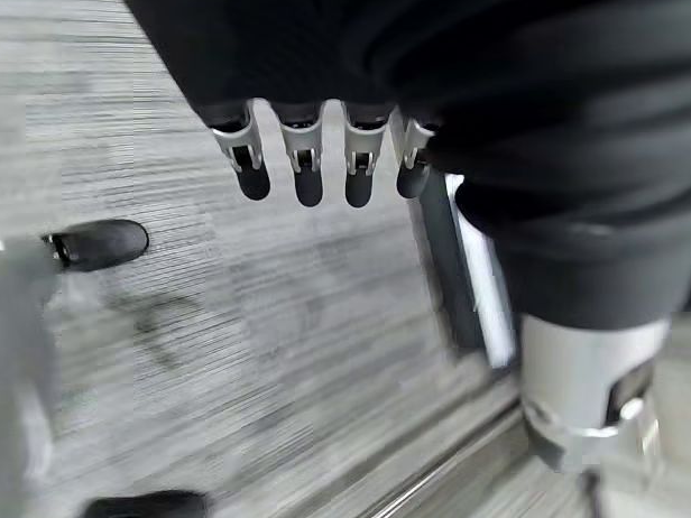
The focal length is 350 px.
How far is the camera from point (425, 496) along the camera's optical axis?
76.6cm

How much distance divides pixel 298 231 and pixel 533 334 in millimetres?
604

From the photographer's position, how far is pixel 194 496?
1.846ft

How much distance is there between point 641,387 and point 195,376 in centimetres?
60.9

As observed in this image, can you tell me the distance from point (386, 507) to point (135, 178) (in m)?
0.64

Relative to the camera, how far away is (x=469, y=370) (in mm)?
873

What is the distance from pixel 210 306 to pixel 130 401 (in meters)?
0.18

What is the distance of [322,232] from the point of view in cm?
70.1

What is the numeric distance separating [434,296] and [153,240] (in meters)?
0.59

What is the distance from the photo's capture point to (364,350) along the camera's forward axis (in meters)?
0.73

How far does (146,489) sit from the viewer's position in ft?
1.76

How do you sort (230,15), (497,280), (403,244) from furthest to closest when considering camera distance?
1. (403,244)
2. (497,280)
3. (230,15)

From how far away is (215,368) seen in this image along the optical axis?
0.59 meters

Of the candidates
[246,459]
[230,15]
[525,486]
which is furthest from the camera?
[525,486]

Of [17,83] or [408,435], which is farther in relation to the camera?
[408,435]

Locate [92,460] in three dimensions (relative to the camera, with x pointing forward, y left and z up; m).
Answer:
(0.509, 0.369, -0.295)

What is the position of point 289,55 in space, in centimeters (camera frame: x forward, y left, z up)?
(7.0, 1.1, 3.9)

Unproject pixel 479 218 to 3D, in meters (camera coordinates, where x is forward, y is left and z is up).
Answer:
(0.077, -0.030, 0.009)

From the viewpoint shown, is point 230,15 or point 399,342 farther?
point 399,342

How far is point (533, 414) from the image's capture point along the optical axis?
0.373 ft

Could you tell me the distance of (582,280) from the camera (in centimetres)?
7.6

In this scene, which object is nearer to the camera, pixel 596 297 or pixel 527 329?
pixel 596 297
